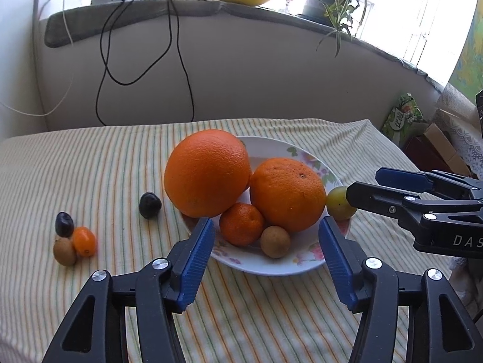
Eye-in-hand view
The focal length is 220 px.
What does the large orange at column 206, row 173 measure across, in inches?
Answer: 2.8
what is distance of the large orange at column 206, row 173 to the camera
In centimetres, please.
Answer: 14.7
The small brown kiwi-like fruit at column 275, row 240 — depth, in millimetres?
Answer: 169
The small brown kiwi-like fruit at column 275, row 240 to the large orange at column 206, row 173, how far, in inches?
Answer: 3.0
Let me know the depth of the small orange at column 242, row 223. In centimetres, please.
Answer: 17.0
